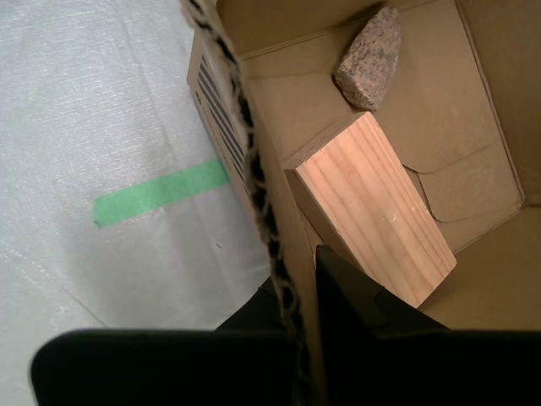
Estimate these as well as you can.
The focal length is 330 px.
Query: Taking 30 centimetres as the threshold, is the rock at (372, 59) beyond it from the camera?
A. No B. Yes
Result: A
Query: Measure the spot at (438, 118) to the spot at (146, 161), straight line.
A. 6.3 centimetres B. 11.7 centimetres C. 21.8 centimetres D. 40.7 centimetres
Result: C
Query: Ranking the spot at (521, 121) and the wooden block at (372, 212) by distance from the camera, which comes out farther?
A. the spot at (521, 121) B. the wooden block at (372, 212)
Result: A
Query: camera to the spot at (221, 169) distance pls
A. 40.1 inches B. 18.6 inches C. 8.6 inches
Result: C
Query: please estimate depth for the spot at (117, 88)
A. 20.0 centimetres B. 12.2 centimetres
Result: A
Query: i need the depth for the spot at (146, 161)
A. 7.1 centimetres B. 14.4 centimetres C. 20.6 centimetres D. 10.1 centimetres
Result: C
